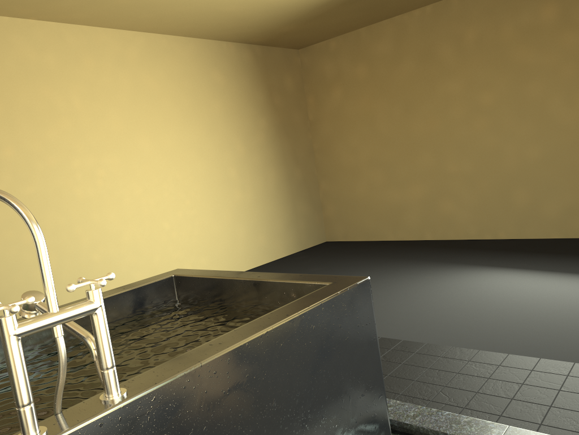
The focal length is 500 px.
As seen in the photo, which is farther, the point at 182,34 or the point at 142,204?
the point at 182,34

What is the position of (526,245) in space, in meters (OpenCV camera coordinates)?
(2.37, 0.36, 5.02)

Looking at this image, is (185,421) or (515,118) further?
(515,118)

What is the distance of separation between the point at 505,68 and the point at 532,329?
10.5ft

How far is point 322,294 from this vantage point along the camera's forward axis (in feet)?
5.09

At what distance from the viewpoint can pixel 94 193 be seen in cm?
451

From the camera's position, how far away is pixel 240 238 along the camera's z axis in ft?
19.1

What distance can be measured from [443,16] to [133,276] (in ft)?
14.0

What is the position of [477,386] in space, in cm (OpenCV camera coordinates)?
(89, 83, 236)

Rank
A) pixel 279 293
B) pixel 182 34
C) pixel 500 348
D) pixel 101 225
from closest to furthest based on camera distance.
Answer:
pixel 279 293, pixel 500 348, pixel 101 225, pixel 182 34

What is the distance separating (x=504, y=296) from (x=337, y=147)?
139 inches

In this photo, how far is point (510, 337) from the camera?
2854 mm

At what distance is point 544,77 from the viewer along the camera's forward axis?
195 inches

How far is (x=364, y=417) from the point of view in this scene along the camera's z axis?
63.6 inches

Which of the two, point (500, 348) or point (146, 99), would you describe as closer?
point (500, 348)

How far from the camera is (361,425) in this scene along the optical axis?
160cm

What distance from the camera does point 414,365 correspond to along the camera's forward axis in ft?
8.82

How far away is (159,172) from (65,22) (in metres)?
1.56

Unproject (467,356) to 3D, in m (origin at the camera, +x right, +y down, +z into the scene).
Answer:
(0.96, 0.79, 2.69)

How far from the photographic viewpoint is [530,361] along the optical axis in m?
2.53

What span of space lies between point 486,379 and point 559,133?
11.3 feet

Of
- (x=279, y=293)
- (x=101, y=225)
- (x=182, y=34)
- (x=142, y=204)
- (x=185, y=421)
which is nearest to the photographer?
(x=185, y=421)

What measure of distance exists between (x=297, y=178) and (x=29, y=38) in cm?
352
